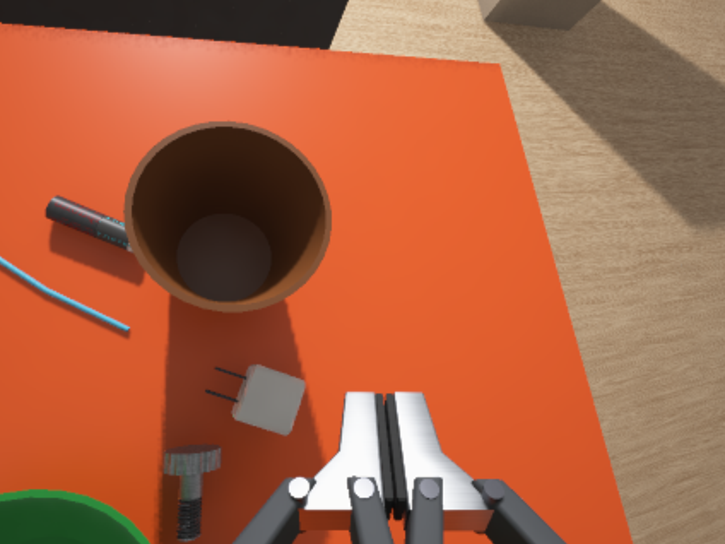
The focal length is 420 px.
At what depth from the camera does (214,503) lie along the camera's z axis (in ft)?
0.77

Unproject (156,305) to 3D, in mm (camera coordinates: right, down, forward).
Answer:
(-121, 19, 244)

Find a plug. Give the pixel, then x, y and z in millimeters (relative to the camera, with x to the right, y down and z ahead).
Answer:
[265, 399], at (-52, 68, 228)

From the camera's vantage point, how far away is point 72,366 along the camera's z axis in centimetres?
22.3

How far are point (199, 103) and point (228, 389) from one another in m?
0.19

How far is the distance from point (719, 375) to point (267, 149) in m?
1.80

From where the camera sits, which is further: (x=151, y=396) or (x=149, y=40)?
(x=149, y=40)

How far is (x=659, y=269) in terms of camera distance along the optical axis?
58.84 inches

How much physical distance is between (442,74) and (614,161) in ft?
4.79

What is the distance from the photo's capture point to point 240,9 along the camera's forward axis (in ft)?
2.25

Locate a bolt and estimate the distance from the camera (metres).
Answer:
[190,483], 0.214 metres

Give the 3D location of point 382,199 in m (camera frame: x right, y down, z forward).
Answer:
(0.014, -0.054, 0.313)

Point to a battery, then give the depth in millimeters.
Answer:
(88, 221), 227 millimeters

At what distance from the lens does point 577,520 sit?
12.26 inches

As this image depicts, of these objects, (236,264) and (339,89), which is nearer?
(236,264)

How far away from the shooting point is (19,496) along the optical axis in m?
0.17

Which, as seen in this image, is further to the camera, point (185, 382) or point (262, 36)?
point (262, 36)

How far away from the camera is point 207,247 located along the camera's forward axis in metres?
0.26

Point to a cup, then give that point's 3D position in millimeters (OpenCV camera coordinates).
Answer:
(228,216), at (-86, -36, 266)

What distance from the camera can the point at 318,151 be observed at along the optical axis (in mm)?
303

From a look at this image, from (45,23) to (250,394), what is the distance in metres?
0.76
